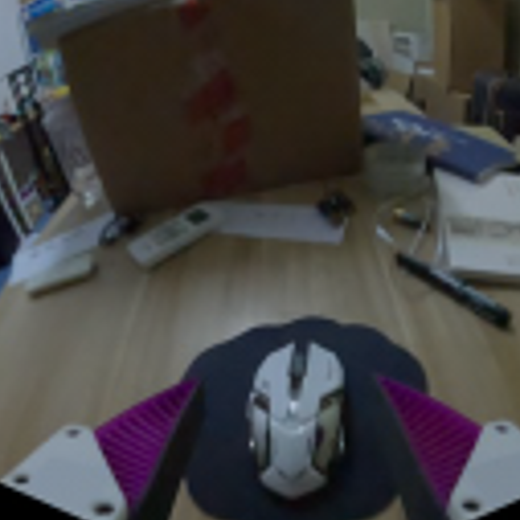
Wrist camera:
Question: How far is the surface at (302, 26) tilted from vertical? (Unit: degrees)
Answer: 1

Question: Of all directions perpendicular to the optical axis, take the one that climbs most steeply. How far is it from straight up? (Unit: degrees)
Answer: 39

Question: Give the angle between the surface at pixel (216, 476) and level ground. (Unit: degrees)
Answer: 1

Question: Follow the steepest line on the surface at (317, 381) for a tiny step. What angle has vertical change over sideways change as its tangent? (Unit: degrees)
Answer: 19

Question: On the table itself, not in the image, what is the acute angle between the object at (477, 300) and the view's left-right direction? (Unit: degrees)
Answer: 53

